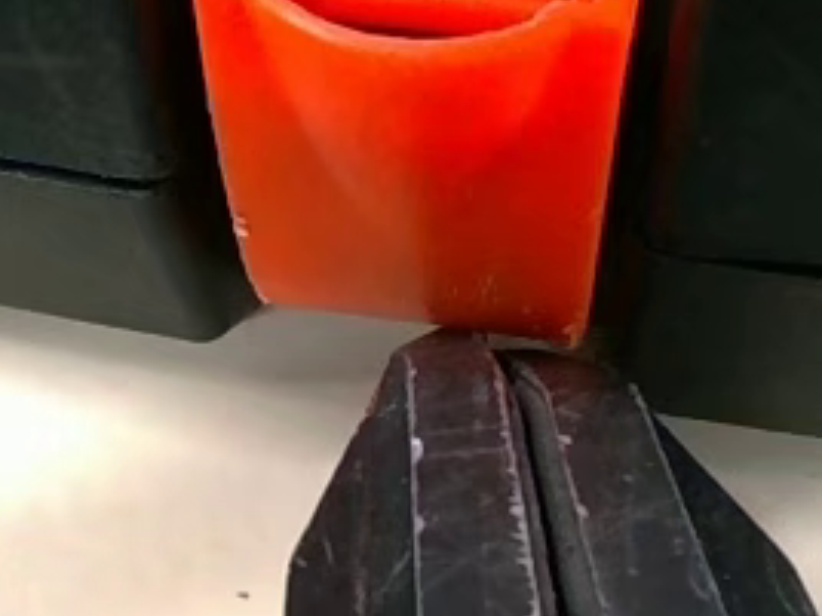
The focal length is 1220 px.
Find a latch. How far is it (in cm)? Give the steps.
Pixel: (415, 121)
Edge pixels: (208, 96), (617, 133)
Size in the image = sqrt((617 - 208)**2 + (133 - 96)**2) = 411 px
Actual size ~ 2.4 cm
Depth = focal length * actual size / size in the image = 1220 * 2.4 / 411 = 7.1 cm
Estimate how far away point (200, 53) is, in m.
0.077
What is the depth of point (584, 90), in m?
0.066
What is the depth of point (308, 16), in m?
0.065
